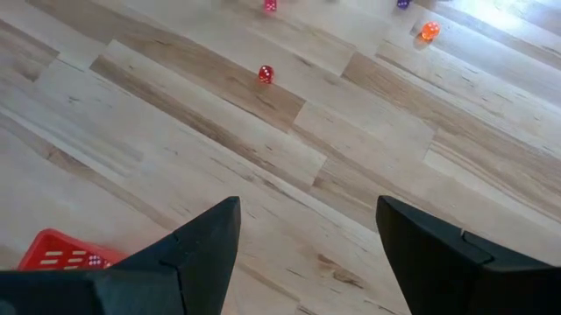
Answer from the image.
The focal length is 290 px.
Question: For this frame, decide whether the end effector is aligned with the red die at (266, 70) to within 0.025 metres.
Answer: No.

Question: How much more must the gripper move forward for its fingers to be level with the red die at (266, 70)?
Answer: Approximately 22.3 centimetres.

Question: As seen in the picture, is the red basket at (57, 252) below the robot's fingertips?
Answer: Yes.

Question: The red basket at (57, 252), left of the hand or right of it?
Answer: Left.

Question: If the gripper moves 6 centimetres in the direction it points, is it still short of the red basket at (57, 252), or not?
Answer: Yes.

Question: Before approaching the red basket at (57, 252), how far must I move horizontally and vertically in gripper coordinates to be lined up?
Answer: Left by 20.0 centimetres, down by 10.0 centimetres.

